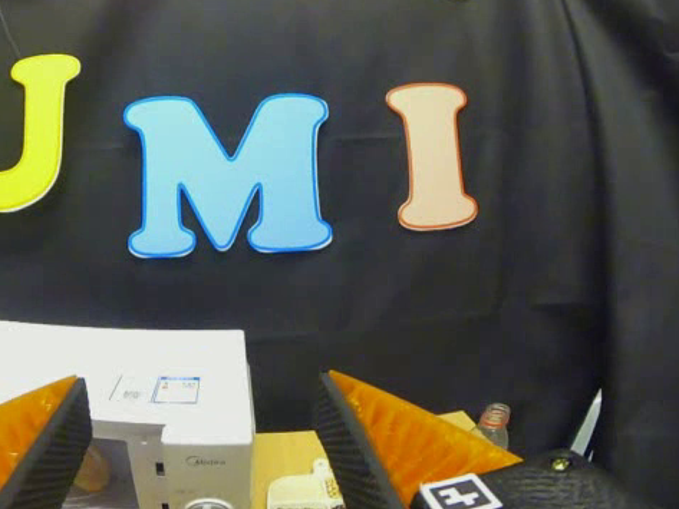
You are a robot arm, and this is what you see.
How far does the surface at (x=148, y=7) sit from the surface at (x=557, y=212)? A rough figure will do.

Around 90 cm.

Is the surface at (x=39, y=353) nearer the camera than the surface at (x=536, y=377), or is it the reverse?

The surface at (x=39, y=353).

Depth of the surface at (x=557, y=212) from the viewer? A rough figure will do.

Around 86 cm.

Is the surface at (x=427, y=6) further back in the scene than the surface at (x=82, y=221)? (Y/N)

Y.

Depth to the surface at (x=148, y=7), please. A rough figure will do.

Around 64 cm.

Could you estimate how far the surface at (x=322, y=351) is from the camera? A rough figure will do.

Around 82 cm.

